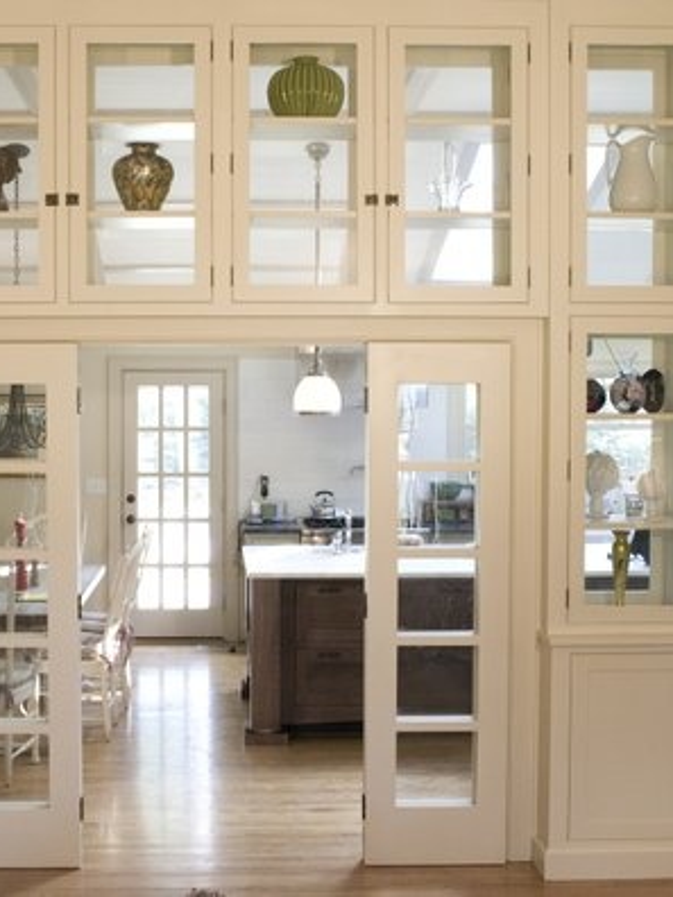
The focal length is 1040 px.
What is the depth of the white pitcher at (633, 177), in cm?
364.6
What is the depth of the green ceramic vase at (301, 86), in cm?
359.0
